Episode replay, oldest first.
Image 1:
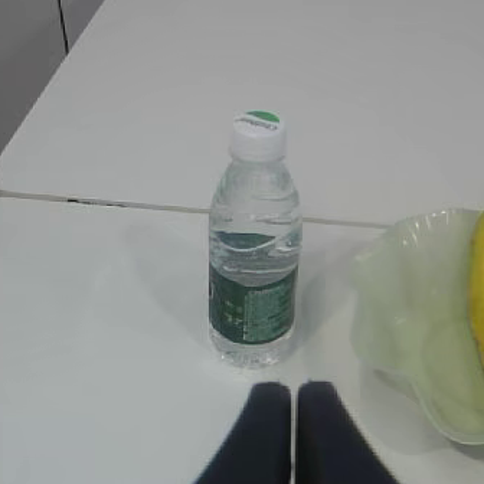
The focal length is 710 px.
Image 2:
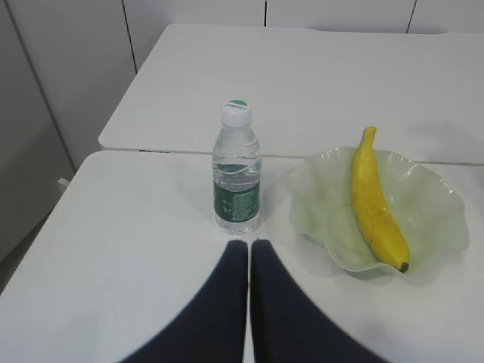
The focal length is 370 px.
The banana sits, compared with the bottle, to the right in the photo.
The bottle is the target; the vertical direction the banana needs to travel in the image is up.
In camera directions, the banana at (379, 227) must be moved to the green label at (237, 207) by 16.7 cm left, 2.3 cm up and 0.2 cm back.
